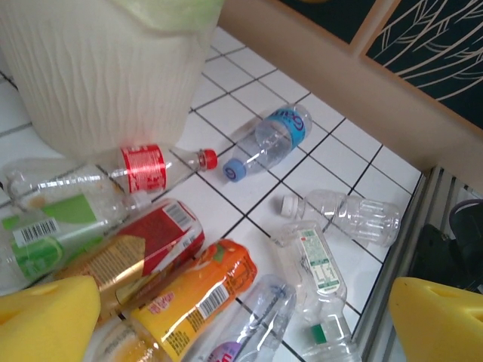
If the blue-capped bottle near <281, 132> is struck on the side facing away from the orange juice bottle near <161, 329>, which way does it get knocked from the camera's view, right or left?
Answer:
left
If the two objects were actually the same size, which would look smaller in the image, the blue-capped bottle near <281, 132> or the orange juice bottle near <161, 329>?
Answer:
the blue-capped bottle
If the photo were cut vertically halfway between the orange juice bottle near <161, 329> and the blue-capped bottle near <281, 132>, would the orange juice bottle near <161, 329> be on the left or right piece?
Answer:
left
